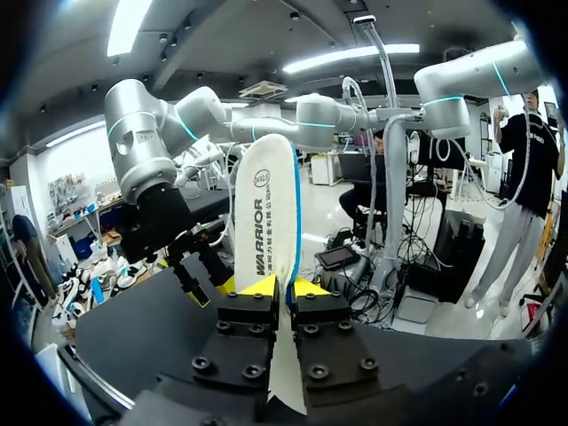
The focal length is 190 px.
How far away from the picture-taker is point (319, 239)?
6.960ft

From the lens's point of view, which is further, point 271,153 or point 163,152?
point 163,152

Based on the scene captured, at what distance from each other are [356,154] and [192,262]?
1.067 metres

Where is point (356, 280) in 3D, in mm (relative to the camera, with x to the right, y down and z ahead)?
(448, 454, 1072)

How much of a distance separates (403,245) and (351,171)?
0.615 metres

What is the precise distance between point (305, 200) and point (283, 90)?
3257 mm

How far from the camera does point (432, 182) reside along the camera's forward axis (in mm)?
994

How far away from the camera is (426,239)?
67.02 inches

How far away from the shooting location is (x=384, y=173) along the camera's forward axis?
102.0 centimetres

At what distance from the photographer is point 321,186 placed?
4099 millimetres

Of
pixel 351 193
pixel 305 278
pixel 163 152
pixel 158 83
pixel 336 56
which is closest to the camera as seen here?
pixel 163 152

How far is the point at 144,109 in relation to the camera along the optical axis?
0.682ft

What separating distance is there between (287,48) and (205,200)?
3806mm

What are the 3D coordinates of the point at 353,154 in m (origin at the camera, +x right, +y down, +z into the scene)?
(0.434, -0.343, 1.111)

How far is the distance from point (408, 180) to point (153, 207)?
1.394m

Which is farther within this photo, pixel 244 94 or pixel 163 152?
pixel 244 94

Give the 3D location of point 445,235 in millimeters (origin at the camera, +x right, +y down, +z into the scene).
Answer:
(1088, 185, 929)

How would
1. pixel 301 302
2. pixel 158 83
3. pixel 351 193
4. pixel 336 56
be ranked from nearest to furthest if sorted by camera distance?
1. pixel 301 302
2. pixel 351 193
3. pixel 336 56
4. pixel 158 83

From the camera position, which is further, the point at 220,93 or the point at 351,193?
the point at 220,93

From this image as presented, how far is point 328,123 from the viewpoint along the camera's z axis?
1.699ft

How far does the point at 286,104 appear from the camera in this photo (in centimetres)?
573.3

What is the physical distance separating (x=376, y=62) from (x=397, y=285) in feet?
15.560

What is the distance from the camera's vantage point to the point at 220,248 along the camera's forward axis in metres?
1.928
